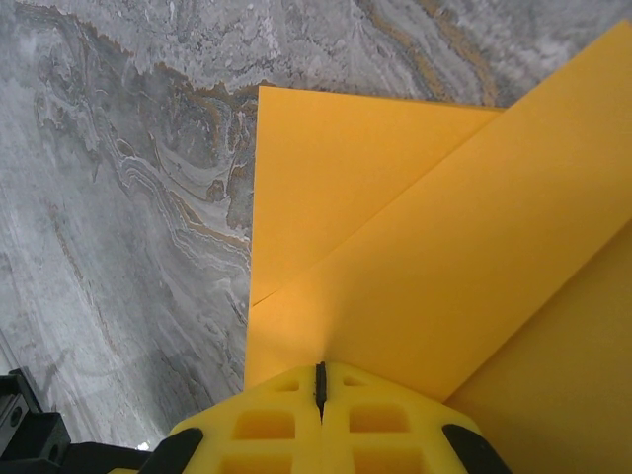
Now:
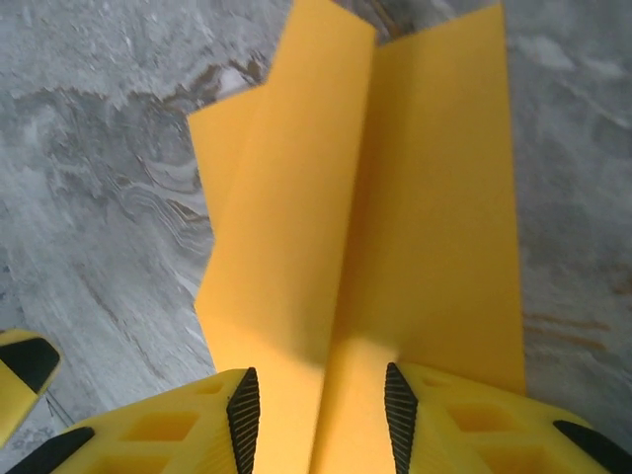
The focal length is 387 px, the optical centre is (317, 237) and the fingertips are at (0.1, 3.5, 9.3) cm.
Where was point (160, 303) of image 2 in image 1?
[135, 286]
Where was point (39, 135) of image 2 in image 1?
[36, 54]
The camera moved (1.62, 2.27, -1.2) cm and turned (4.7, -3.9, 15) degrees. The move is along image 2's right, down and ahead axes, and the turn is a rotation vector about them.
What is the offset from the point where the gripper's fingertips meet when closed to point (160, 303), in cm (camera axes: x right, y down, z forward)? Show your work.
In image 1: (135, 286)
Lens distortion: small
Corrected for the turn = (135, 286) rotated by (-4.7, 3.9, -15) degrees = (186, 358)
Shift in y = 358 - 303 = 55 px
Pixels from centre = 358 - 237 = 121 px
Depth = (focal length * move down - pixels from centre * move ahead) / shift = (387 * 2.27 - 121 * (-1.2)) / 55 = (878.49 - (-145.2)) / 55 = 1023.69 / 55 = 18.6 cm
Right of the camera = (x - centre x) * depth / focal length = (160 - 317) * 18.6 / 387 = -7.5 cm
Down from the camera = (y - centre y) * depth / focal length = (303 - 237) * 18.6 / 387 = 3.2 cm
From the fingertips = (right, down, depth) - fingertips = (-7.5, 3.2, 18.6) - (0.1, 3.5, 9.3) = (-7.6, -0.3, 9.3) cm
Between the fingers? no
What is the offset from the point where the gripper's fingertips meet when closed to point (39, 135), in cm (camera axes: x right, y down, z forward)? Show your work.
In image 1: (36, 54)
Lens distortion: small
Corrected for the turn = (36, 54) rotated by (-4.7, 3.9, -15) degrees = (50, 168)
Shift in y = 168 - 135 = 33 px
Pixels from centre = 168 - 237 = -69 px
Depth = (focal length * move down - pixels from centre * move ahead) / shift = (387 * 2.27 - (-69) * (-1.2)) / 33 = (878.49 - 82.8) / 33 = 795.69 / 33 = 24.1 cm
Right of the camera ~ -17.6 cm
Down from the camera ~ -6.4 cm
From the fingertips = (right, down, depth) - fingertips = (-17.6, -6.4, 24.1) - (0.1, 3.5, 9.3) = (-17.7, -9.9, 14.8) cm
Between the fingers? no
